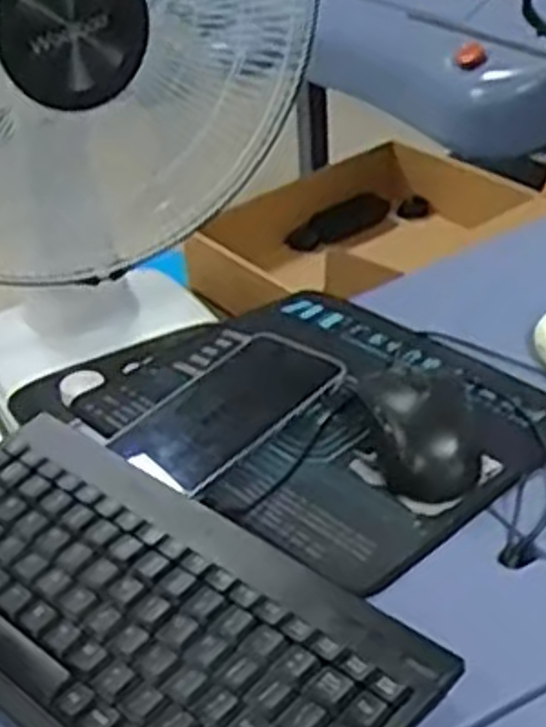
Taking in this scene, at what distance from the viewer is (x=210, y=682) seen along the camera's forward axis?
1.438 ft

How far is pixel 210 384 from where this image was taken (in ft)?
2.13

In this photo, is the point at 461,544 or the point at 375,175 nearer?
the point at 461,544

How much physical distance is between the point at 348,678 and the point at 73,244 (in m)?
0.69

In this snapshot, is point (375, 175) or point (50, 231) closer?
point (50, 231)

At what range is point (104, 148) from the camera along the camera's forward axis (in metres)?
1.00

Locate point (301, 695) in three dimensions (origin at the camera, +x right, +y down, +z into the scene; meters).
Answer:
(0.012, 0.142, 0.429)

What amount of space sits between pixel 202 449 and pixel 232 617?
145 millimetres

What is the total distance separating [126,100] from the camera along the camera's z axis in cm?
96.4

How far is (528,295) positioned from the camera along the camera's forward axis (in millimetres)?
761

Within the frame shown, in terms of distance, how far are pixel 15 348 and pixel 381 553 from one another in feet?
2.24

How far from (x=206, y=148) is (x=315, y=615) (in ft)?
2.11

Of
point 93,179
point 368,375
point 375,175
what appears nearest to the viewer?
point 368,375

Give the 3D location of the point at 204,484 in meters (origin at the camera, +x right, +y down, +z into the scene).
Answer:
(-0.038, 0.068, 0.572)

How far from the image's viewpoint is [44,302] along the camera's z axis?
41.89 inches

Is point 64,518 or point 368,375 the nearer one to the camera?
point 64,518

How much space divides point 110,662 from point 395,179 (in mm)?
1141

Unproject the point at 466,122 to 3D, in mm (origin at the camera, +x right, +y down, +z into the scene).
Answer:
(322, -400, 1814)

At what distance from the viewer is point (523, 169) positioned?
1758mm

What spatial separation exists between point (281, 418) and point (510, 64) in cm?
114.4

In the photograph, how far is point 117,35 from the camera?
89.1cm

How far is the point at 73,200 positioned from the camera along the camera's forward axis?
3.389ft

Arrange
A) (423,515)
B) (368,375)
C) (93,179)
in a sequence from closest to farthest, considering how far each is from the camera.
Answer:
(423,515) → (368,375) → (93,179)
